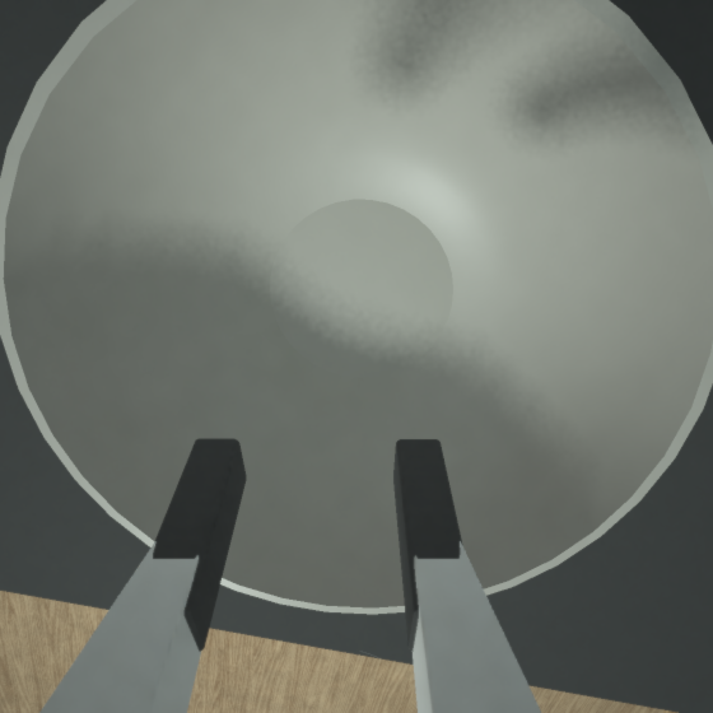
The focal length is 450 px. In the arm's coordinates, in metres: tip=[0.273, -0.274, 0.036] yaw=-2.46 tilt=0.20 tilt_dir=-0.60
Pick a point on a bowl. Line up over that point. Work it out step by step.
Bowl: at (362, 273)
Spot straight below the gripper: (350, 310)
Offset right in the picture ≈ 0.005 m
Offset up in the picture ≈ 0.015 m
Picture right, in the arm's axes = (cos(yaw), sin(yaw)) = (cos(-2.46), sin(-2.46)) = (-0.777, -0.630)
Picture up, in the arm's axes = (-sin(yaw), cos(yaw)) = (0.630, -0.777)
Move = offset right * picture right + offset up * picture up = 0.005 * (-0.777, -0.630) + 0.015 * (0.630, -0.777) = (0.006, -0.015) m
Target = tip + move = (0.273, -0.274) + (0.006, -0.015) = (0.279, -0.289) m
Distance to move = sqrt(0.006^2 + (-0.015)^2) = 0.016 m
Lined up to begin with (within 0.02 m)? 0.016 < 0.02, so yes
